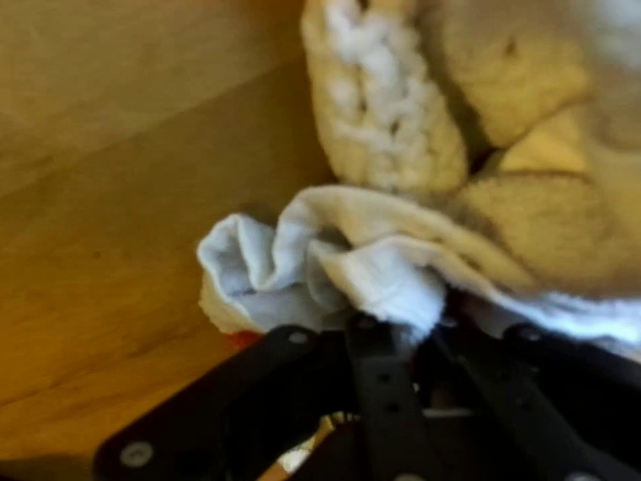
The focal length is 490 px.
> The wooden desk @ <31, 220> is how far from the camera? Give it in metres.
Approximately 0.132 m.
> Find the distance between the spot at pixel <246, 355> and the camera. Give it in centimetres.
It's 11.2 cm away.
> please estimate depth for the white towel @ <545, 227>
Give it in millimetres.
Depth: 118 mm.
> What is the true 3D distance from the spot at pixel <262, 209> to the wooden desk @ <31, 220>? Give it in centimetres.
Straight line: 6.5 cm.
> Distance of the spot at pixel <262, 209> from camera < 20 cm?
Yes.
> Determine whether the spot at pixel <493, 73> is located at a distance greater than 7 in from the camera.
No.
